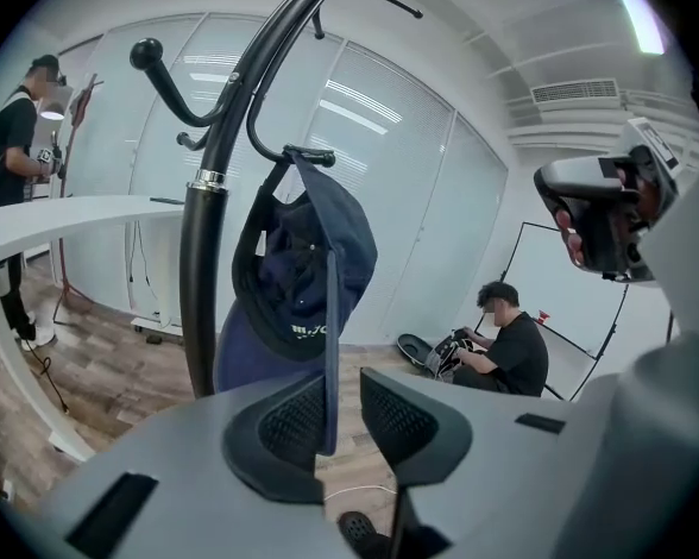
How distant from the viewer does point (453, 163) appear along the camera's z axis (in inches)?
51.36

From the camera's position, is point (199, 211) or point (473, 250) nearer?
point (199, 211)

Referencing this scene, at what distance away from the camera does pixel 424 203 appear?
1359 millimetres

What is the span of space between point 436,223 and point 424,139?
0.703 m

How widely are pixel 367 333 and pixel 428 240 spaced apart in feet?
3.342

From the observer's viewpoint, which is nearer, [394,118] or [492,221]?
[394,118]

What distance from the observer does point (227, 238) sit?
1023 millimetres

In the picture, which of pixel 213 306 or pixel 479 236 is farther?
pixel 479 236

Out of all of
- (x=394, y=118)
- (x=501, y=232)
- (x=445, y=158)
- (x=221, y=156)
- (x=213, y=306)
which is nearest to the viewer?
(x=221, y=156)

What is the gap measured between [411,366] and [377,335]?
0.481 m

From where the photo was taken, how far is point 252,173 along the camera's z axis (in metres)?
0.933

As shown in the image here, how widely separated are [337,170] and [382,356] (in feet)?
5.332

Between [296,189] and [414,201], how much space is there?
2.944 ft

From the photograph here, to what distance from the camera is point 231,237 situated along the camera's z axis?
3.368 feet

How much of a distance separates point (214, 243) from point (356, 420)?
3.641ft

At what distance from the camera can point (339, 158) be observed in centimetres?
105.9

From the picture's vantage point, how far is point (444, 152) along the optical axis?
1.245m

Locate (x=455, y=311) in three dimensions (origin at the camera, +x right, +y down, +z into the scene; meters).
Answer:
(1.279, 0.375, 1.958)

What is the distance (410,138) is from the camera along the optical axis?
1.132 metres

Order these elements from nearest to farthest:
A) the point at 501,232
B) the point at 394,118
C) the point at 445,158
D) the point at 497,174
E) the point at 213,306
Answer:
the point at 213,306 < the point at 394,118 < the point at 445,158 < the point at 497,174 < the point at 501,232

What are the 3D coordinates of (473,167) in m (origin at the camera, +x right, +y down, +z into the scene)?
(1.202, -1.091, 1.374)

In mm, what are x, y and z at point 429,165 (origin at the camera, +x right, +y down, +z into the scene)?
(654, -927, 1255)

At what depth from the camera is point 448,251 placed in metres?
1.606
